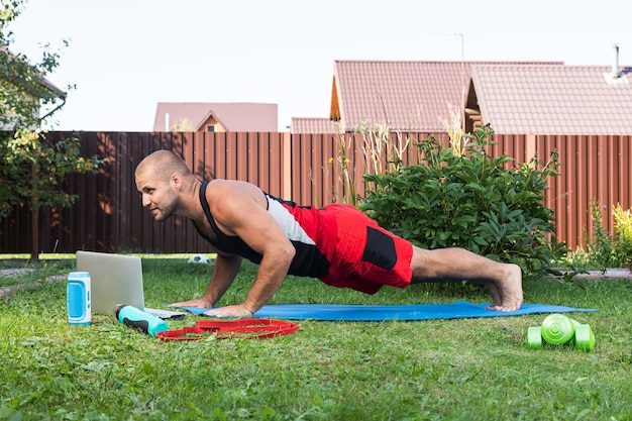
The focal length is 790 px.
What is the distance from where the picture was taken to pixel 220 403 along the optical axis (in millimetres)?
2105

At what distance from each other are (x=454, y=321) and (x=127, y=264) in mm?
1652

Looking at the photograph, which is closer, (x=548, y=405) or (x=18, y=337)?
(x=548, y=405)

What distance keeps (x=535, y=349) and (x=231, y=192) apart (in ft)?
5.07

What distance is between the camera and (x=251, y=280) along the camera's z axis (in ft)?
19.8

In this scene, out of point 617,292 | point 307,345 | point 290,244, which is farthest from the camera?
point 617,292

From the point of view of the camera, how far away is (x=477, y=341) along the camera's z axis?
332 centimetres

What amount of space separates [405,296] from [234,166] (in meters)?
4.94

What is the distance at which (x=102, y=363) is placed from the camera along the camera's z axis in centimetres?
259

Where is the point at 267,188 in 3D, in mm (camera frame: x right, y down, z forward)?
(-601, -273, 9750)

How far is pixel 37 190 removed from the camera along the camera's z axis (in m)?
8.84

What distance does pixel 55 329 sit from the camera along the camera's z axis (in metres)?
3.39

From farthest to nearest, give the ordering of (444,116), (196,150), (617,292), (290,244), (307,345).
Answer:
(444,116)
(196,150)
(617,292)
(290,244)
(307,345)

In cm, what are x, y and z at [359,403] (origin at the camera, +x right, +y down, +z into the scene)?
(12, 52, 213)

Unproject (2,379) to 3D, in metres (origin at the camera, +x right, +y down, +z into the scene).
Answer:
(-0.95, 0.51, 2.40)

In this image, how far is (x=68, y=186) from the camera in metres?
9.52

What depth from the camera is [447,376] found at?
8.18 feet

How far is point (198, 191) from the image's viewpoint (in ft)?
12.7

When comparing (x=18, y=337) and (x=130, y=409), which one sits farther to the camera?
(x=18, y=337)

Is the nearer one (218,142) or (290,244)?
(290,244)

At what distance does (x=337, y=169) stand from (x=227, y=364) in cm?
714

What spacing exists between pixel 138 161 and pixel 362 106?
12062 mm

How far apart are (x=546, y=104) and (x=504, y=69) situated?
3.55ft
